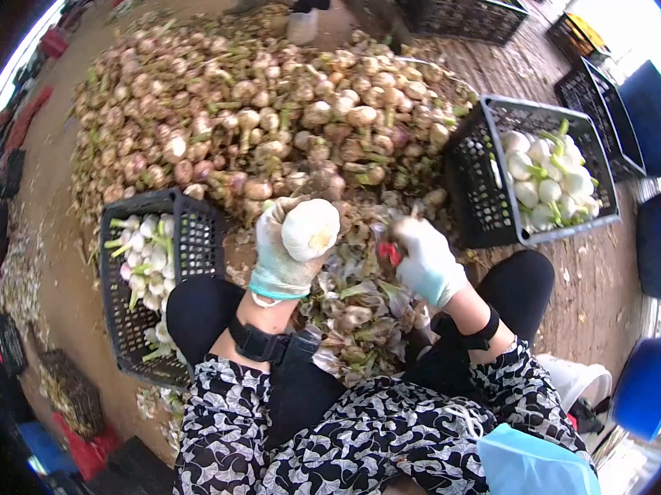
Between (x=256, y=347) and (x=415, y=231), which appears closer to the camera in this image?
(x=256, y=347)

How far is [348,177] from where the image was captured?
64.0 cm

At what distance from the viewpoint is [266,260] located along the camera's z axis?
255mm

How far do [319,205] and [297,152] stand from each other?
1.450 feet

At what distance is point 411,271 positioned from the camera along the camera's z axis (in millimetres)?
281

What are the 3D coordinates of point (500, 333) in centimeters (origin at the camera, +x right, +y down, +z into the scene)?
(20.9, 11.1, 25.1)

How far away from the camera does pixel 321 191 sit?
28.5 cm

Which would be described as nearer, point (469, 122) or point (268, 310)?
point (268, 310)

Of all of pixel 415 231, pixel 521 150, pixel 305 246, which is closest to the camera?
pixel 305 246

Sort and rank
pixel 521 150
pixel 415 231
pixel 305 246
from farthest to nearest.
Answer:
pixel 521 150
pixel 415 231
pixel 305 246

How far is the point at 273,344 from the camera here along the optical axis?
0.265 m

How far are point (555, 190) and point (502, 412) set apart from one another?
452 mm

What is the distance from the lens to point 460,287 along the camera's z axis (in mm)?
261

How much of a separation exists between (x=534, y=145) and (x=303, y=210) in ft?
1.887

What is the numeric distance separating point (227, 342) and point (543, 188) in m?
0.622

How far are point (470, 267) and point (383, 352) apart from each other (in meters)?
0.304

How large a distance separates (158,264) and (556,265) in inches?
43.24

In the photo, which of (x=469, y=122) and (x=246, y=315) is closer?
(x=246, y=315)

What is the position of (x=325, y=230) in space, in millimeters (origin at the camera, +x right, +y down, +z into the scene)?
(-5, -16, 245)

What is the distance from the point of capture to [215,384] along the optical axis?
9.12 inches

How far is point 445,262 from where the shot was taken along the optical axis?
0.284 meters

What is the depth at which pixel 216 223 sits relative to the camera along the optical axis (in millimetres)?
636

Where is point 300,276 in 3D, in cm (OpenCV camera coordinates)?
(-3.1, 3.1, 26.5)
